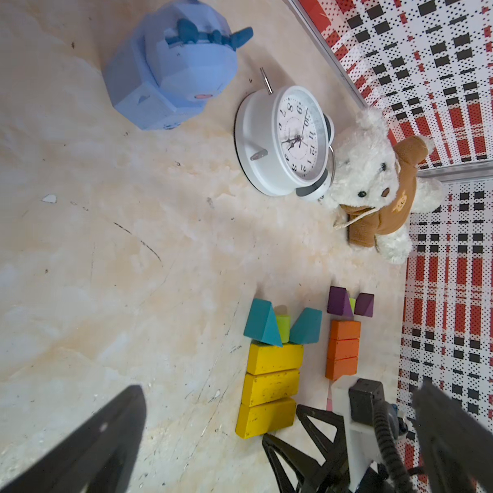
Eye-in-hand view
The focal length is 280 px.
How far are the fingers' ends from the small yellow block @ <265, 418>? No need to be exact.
roughly 0.27 m
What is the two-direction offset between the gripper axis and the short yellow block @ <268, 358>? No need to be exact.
left: 0.01 m / down: 0.17 m
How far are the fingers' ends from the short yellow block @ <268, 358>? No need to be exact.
roughly 0.25 m
